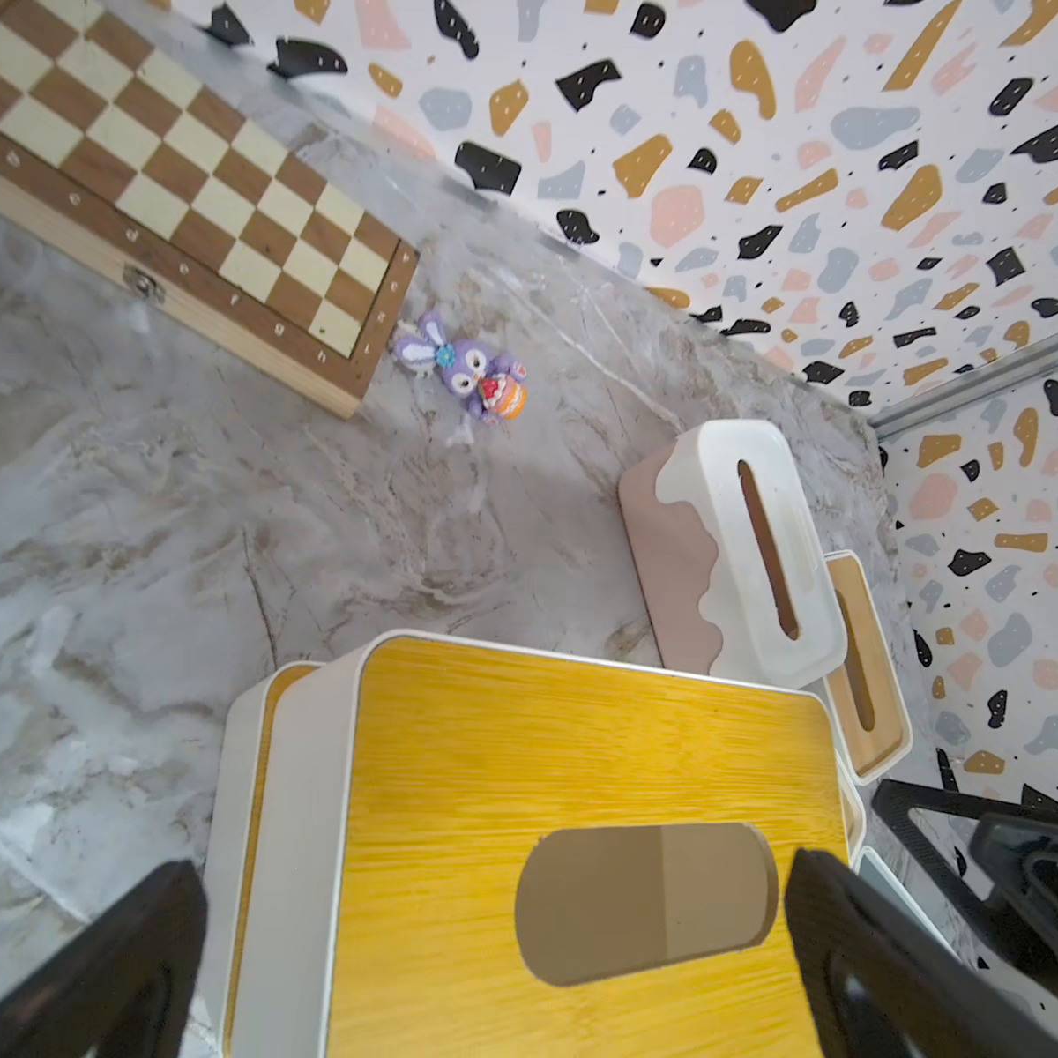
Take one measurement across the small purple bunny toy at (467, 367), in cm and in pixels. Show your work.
Physical size ≈ 8.1 cm
Opposite edges: (421, 335), (524, 408)
Apparent size = √((524 - 421)² + (408 - 335)²) = 126 px
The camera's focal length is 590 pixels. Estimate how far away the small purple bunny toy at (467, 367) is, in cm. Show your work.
Distance = focal length × physical size / apparent size = 590 × 8.1 / 126 = 37.9 cm
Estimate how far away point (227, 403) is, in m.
0.330
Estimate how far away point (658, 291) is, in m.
0.624
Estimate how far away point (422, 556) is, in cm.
37.6
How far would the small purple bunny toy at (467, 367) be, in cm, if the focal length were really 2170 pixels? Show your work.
Distance = focal length × physical size / apparent size = 2170 × 8.1 / 126 = 139.5 cm
